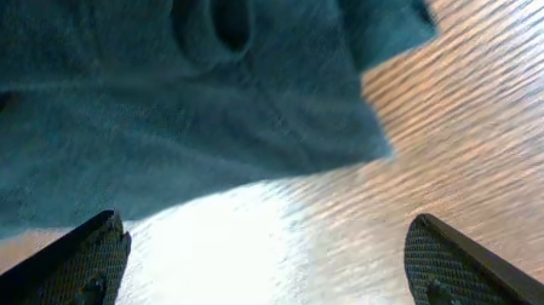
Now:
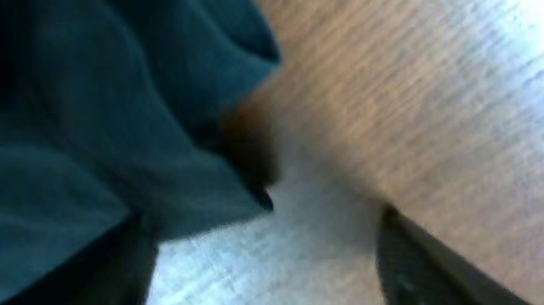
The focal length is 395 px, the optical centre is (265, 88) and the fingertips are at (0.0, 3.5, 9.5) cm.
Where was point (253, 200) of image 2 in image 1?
[379, 145]
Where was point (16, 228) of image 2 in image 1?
[172, 150]
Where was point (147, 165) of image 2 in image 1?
[314, 108]
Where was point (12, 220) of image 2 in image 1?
[172, 146]
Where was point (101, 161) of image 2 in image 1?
[275, 103]
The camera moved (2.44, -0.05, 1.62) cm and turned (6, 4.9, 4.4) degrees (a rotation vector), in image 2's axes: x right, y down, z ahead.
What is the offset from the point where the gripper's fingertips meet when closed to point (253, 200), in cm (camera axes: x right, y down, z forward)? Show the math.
In image 1: (379, 145)
Lens distortion: small
Without the rotation = (379, 145) rotated by (-6, -4.9, -4.4) degrees = (351, 179)
Parallax in x = 351 - 253 = 98 px
Pixels from centre = 351 - 265 = 86 px
Depth = (focal length × move right - pixels from centre × move ahead) / parallax = (395 × 2.44 - 86 × 1.62) / 98 = (963.8 - 139.32) / 98 = 824.48 / 98 = 8.4 cm
Right of the camera = (x - centre x) × depth / focal length = (253 - 265) × 8.4 / 395 = -0.3 cm
Down from the camera = (y - centre y) × depth / focal length = (200 - 88) × 8.4 / 395 = 2.4 cm
From the fingertips = (right, down, depth) - fingertips = (-0.3, 2.4, 8.4) - (0.0, 3.5, 9.5) = (-0.3, -1.1, -1.1) cm
Would the fingertips close on that exact spot? maybe
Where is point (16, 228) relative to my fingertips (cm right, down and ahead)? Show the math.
In image 1: (172, 150)
Lens distortion: small
Without the rotation = (172, 150) rotated by (-6, -4.9, -4.4) degrees = (140, 204)
Parallax in x = 140 - 16 = 124 px
Pixels from centre = 140 - 265 = -125 px
Depth = (focal length × move right - pixels from centre × move ahead) / parallax = (395 × 2.44 - (-125) × 1.62) / 124 = (963.8 - (-202.5)) / 124 = 1166.3 / 124 = 9.4 cm
Right of the camera = (x - centre x) × depth / focal length = (16 - 265) × 9.4 / 395 = -5.9 cm
Down from the camera = (y - centre y) × depth / focal length = (228 - 88) × 9.4 / 395 = 3.3 cm
From the fingertips = (right, down, depth) - fingertips = (-5.9, 3.3, 9.4) - (0.0, 3.5, 9.5) = (-5.9, -0.2, -0.1) cm
Would the fingertips close on that exact spot? no
